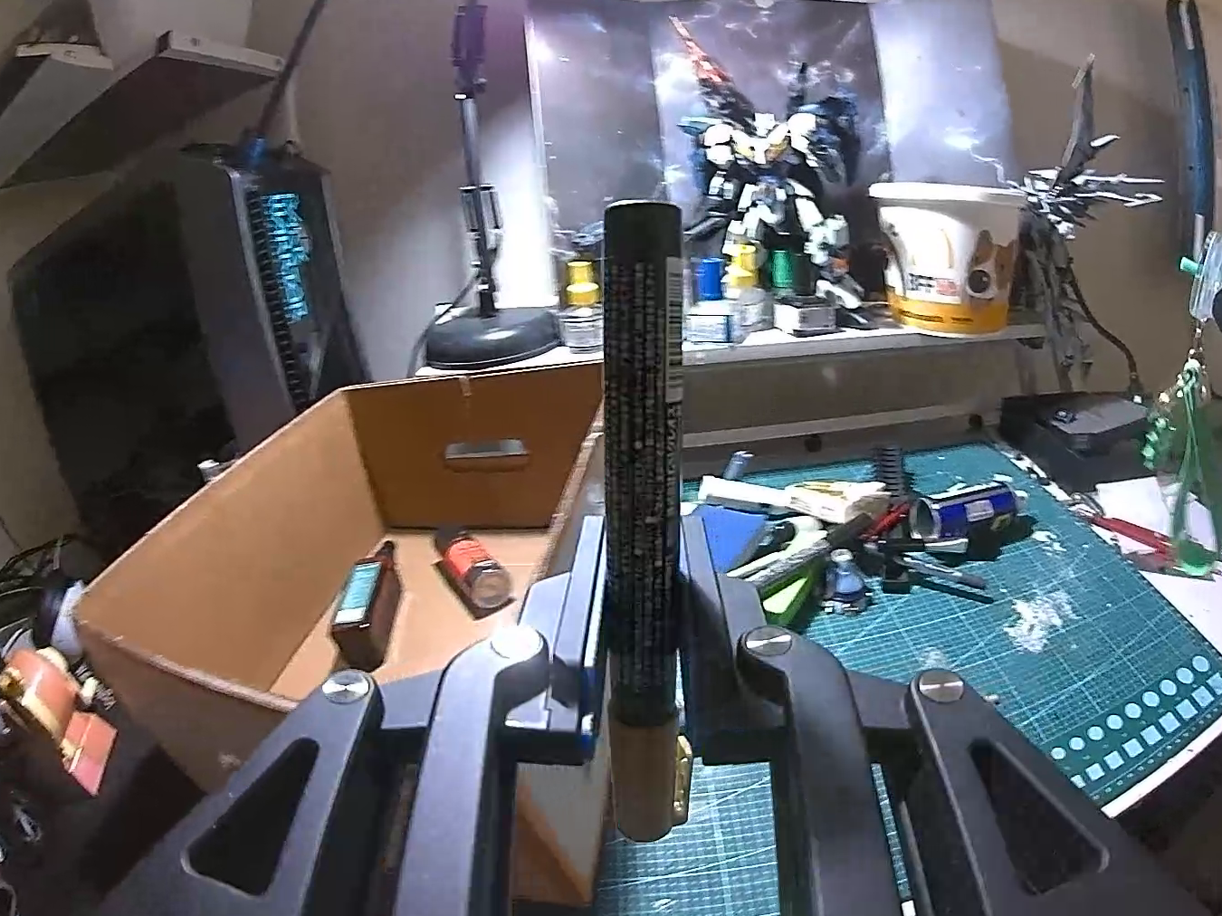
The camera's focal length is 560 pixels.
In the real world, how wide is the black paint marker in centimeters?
1.3 cm
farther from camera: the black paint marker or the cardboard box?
The cardboard box
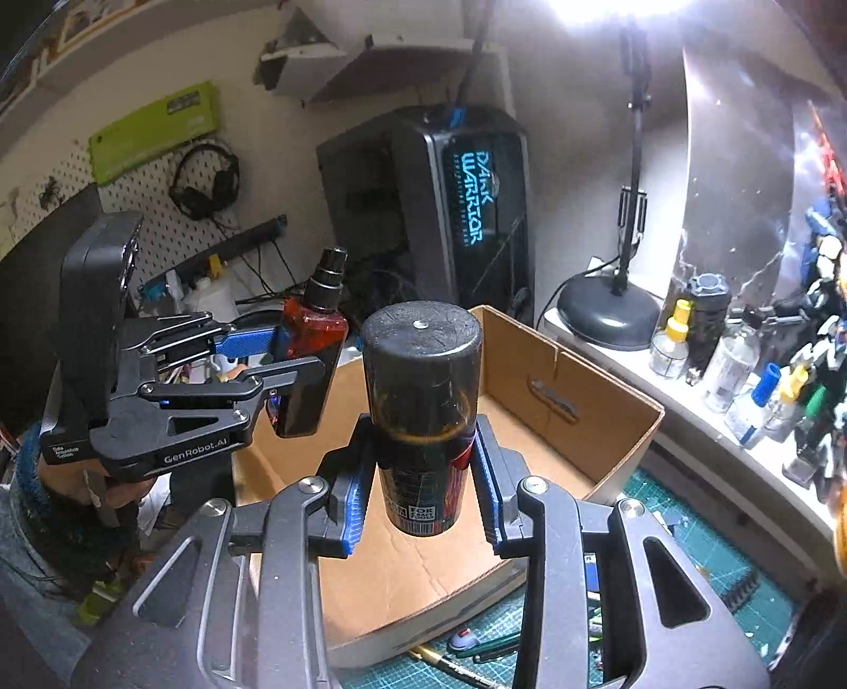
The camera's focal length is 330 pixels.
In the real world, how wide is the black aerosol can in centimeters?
3.0 cm
